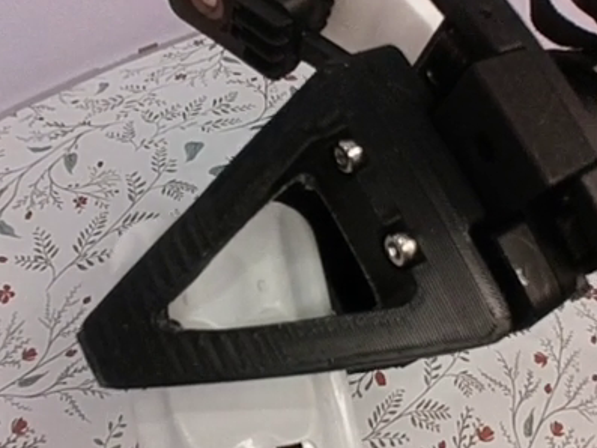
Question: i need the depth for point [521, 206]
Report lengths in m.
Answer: 0.088 meters

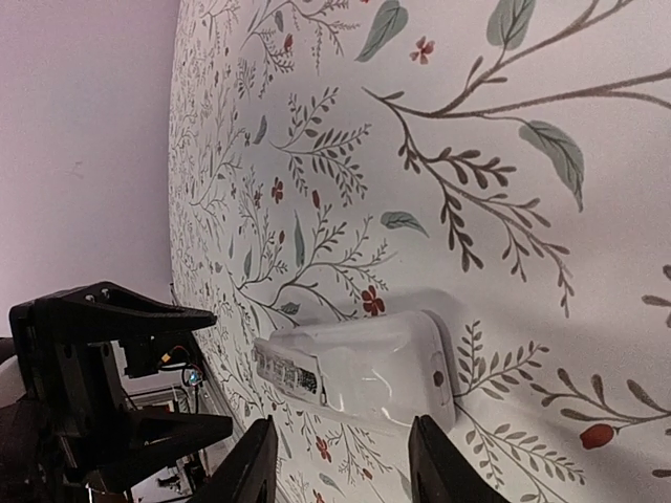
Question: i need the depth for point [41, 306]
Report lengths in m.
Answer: 0.122 meters

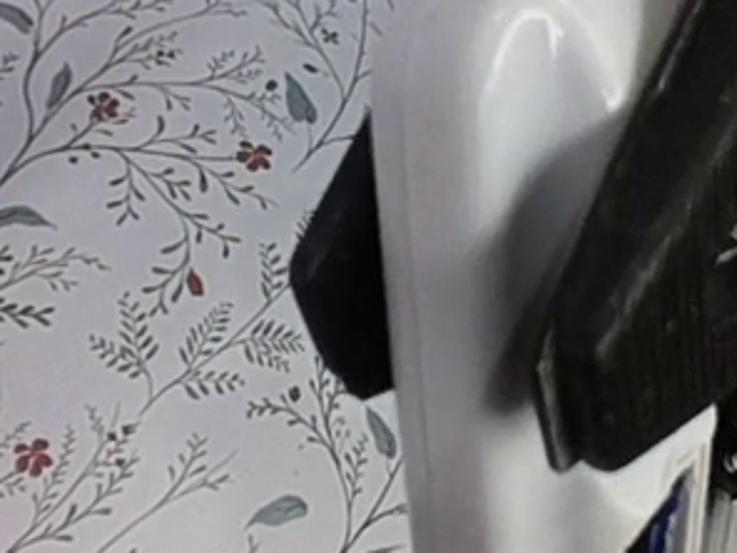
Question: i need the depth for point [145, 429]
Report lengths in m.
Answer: 0.309 meters

